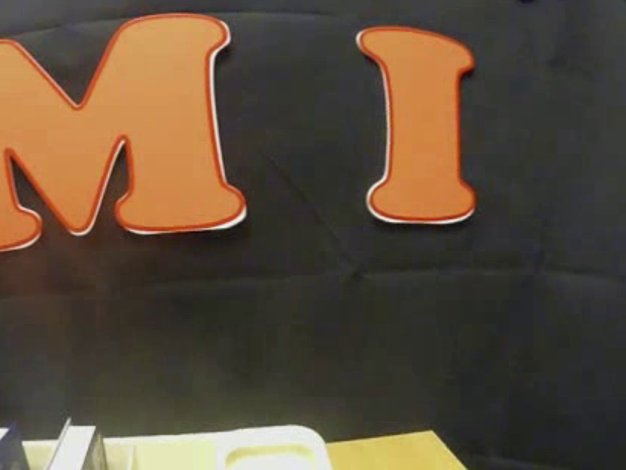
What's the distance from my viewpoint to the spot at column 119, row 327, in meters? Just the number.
0.569

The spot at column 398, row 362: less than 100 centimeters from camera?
Yes

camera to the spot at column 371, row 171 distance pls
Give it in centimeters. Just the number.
61.4

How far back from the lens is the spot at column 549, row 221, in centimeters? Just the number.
70.9

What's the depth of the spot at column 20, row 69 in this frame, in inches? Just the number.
18.3

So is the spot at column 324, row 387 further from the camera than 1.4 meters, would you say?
No

